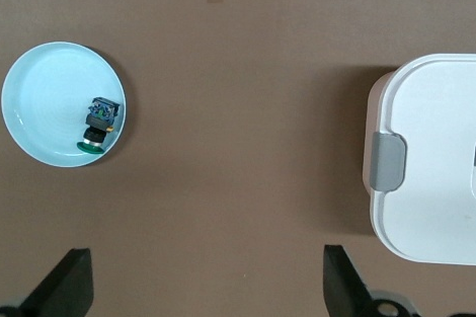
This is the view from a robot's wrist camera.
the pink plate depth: Can't see any pink plate
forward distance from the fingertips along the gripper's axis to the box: 0.263 m
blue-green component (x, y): (98, 122)
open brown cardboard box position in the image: Not found
